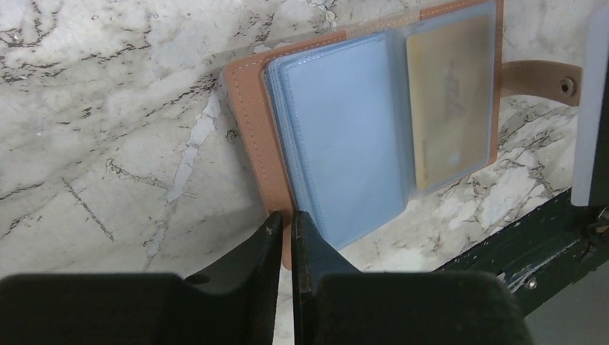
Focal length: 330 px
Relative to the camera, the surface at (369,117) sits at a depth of 15.6 centimeters.
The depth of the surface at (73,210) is 12.7 centimeters.
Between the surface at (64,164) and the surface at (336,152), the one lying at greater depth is the surface at (336,152).
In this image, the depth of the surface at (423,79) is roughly 16.4 centimeters.
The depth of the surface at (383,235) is 20.3 centimeters.
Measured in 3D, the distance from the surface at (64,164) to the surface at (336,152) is 11.0 centimeters.
